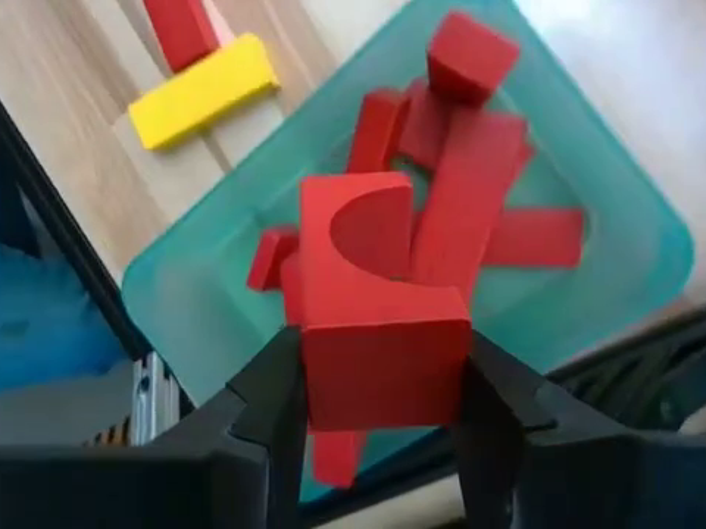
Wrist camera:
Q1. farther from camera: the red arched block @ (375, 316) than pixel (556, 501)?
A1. yes

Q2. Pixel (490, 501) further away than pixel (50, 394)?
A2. no

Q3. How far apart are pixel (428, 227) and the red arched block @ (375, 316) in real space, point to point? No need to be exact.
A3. Roughly 11 cm in a straight line.

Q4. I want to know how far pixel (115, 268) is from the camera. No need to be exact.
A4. Approximately 27 cm.

